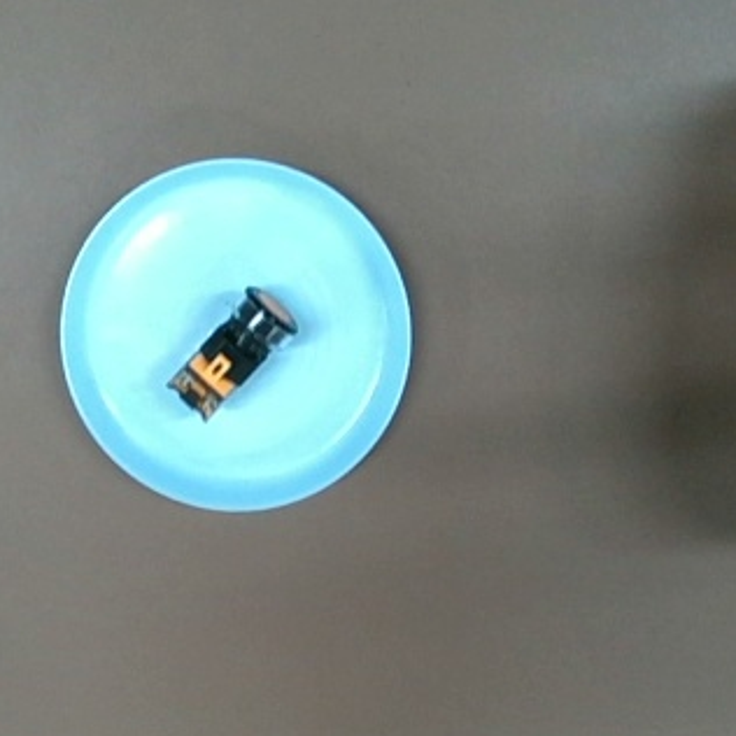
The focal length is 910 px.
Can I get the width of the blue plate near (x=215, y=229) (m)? It measures about 0.185 m.
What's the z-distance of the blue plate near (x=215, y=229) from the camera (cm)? 47.4 cm or so.
